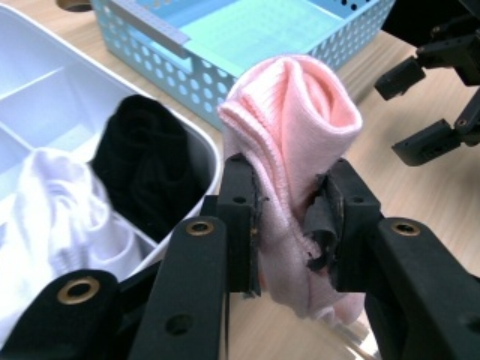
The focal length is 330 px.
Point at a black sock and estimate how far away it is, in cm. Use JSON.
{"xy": [141, 158], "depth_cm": 18.2}
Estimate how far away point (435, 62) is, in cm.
27.3
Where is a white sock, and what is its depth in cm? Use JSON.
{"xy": [50, 203], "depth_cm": 15.3}
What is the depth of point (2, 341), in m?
0.130
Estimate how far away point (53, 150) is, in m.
0.164
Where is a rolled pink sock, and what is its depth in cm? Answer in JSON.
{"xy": [297, 135], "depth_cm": 8.9}
